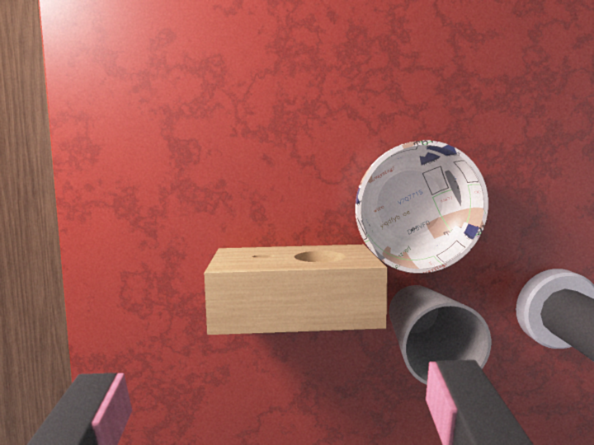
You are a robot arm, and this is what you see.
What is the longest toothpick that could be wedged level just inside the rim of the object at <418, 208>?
4.9 inches

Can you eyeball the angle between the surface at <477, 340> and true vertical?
7 deg

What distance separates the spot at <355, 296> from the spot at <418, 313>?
2.5 inches

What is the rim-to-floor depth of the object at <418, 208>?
1.7 inches

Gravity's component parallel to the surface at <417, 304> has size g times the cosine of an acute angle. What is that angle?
7 deg

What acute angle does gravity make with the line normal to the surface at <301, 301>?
0 deg

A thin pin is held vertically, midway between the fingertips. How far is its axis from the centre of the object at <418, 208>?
5.8 inches

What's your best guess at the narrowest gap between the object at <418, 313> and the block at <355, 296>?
0.8 inches

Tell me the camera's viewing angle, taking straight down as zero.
9 deg

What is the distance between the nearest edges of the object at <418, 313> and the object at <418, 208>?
0.8 inches

